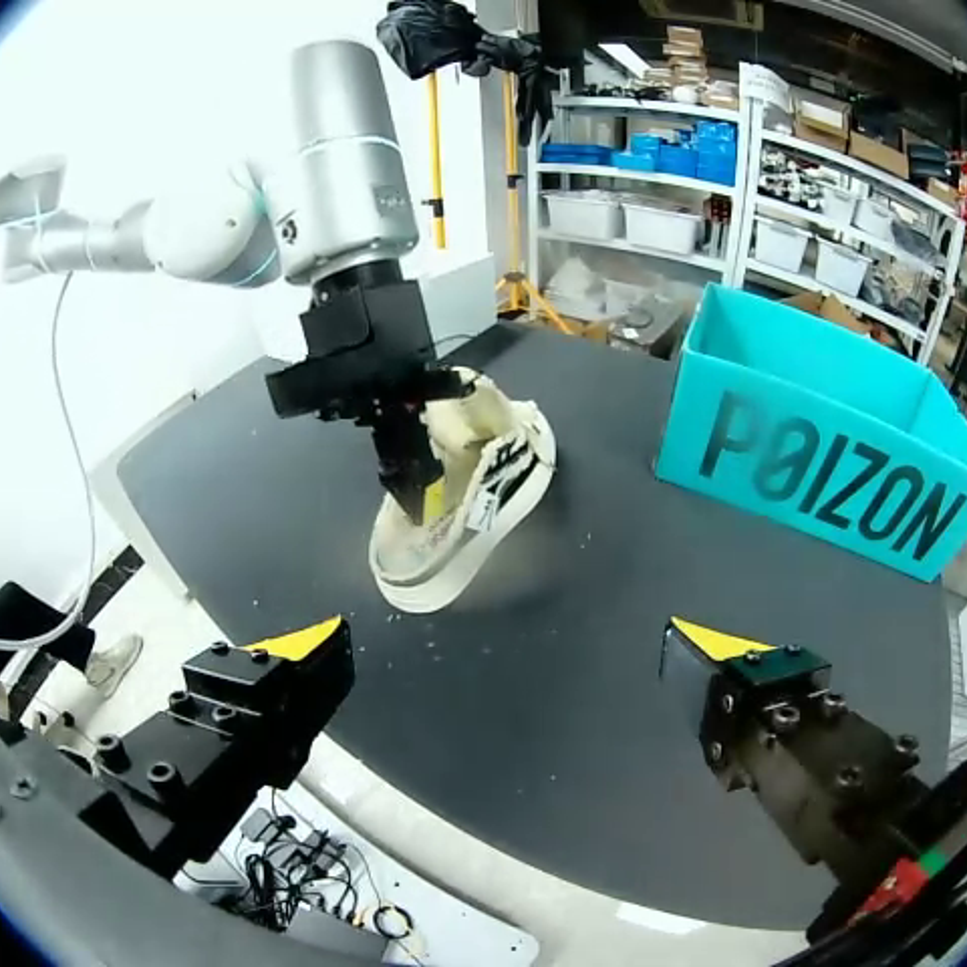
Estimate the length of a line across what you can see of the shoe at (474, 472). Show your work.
True size ≈ 19.7 cm
Edges: (412, 610), (508, 399)
Size in the image = √((508 − 412)² + (610 − 399)²) = 232 px
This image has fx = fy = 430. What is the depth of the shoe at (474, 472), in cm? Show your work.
Depth = focal length × true size ÷ size in the image = 430 × 19.7 ÷ 232 = 36.5 cm
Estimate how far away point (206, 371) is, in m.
1.300
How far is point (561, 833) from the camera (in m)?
0.205
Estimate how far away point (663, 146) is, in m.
1.596
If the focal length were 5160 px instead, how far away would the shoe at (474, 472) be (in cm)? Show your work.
Depth = focal length × true size ÷ size in the image = 5160 × 19.7 ÷ 232 = 438.2 cm
